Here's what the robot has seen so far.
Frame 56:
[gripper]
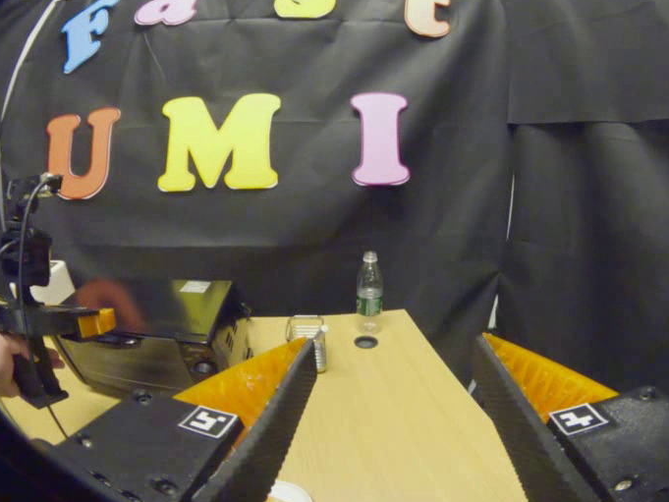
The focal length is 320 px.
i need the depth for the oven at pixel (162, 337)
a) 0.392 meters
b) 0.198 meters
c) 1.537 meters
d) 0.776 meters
a
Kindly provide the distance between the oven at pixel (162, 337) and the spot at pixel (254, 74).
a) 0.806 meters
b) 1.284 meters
a
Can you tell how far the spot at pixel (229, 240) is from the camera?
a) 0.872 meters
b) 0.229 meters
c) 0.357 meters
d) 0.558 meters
a
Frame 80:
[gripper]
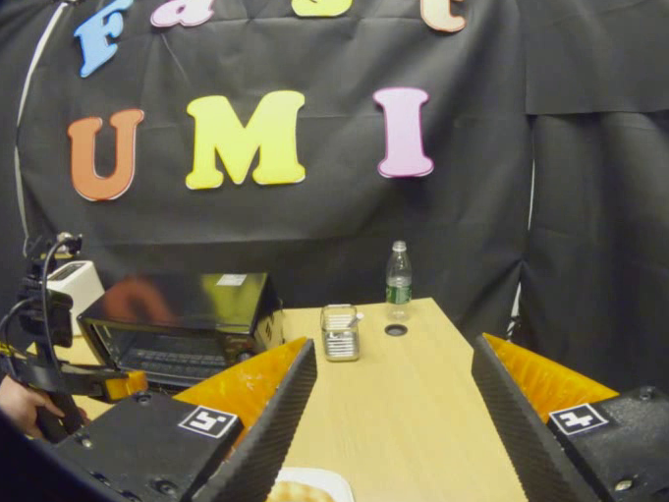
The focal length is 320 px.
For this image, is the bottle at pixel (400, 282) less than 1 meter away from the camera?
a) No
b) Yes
b
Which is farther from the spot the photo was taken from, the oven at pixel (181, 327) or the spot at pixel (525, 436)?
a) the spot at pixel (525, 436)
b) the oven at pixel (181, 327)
b
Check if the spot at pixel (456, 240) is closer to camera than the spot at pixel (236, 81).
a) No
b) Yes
a
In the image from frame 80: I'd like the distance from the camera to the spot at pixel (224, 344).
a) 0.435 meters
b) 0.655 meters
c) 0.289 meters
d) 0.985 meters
a
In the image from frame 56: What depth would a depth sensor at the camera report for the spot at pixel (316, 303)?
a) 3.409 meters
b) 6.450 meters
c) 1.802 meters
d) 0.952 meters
d
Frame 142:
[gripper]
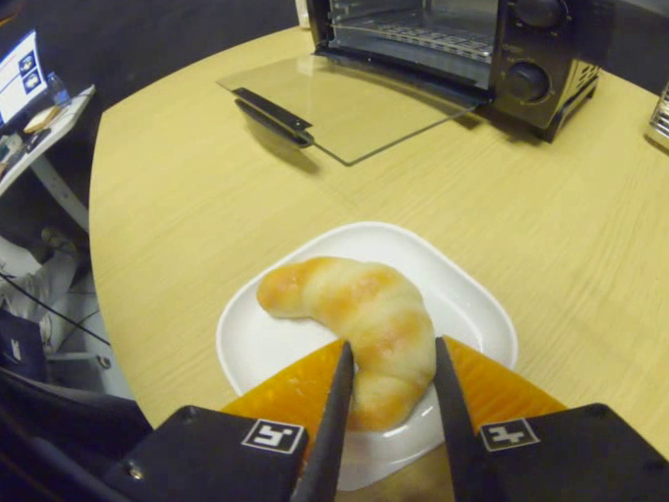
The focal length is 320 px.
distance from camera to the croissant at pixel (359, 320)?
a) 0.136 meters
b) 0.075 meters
a
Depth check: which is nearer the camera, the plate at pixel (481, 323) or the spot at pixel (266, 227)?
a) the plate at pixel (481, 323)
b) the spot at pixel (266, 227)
a
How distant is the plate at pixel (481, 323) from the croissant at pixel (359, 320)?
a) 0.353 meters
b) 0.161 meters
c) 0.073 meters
c
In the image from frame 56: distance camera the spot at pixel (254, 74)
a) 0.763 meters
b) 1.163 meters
a
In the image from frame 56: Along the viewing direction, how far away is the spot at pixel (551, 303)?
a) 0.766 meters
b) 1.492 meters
a
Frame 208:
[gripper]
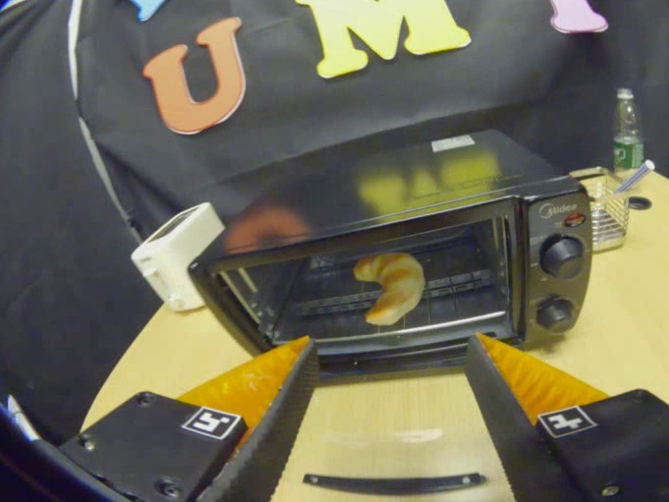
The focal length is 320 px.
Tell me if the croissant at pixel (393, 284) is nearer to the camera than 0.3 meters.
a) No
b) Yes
a
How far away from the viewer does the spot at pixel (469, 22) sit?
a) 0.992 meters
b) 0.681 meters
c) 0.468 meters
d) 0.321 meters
c
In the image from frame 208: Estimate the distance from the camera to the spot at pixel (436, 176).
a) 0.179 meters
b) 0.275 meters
b
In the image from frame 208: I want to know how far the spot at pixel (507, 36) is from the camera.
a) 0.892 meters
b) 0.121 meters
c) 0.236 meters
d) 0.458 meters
d
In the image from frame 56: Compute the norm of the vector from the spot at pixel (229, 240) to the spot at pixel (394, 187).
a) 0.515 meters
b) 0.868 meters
a
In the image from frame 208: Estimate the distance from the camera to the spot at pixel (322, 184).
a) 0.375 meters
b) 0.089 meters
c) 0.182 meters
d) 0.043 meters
a
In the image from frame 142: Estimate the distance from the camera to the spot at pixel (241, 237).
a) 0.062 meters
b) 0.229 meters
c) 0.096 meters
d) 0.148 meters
b
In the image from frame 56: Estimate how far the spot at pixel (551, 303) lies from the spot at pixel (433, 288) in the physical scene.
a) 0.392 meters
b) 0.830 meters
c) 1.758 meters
a
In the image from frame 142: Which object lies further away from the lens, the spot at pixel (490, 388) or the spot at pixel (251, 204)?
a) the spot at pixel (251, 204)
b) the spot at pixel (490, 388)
a
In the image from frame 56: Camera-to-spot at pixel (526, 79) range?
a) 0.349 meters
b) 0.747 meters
b
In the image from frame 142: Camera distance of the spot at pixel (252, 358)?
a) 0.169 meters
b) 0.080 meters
a
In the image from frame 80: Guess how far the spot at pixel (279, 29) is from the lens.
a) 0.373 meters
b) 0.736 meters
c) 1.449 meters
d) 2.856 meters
b
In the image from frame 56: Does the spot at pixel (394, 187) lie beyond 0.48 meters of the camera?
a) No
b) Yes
b
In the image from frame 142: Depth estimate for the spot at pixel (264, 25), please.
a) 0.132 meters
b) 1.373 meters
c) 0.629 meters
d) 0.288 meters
c
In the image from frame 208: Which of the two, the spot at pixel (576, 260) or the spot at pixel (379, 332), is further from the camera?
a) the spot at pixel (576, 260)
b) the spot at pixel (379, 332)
b
